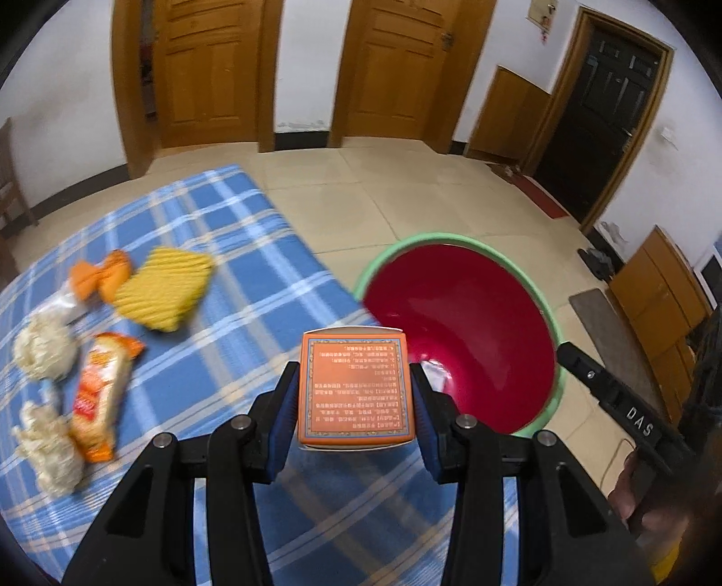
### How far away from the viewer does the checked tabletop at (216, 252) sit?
roughly 22.7 centimeters

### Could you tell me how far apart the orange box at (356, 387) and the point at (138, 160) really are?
roughly 197.2 centimeters

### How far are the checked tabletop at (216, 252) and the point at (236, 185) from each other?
roughly 11.9 centimeters

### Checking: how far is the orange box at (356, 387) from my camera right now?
roughly 9.9 centimeters

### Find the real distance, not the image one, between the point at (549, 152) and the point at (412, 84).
roughly 146.7 centimeters

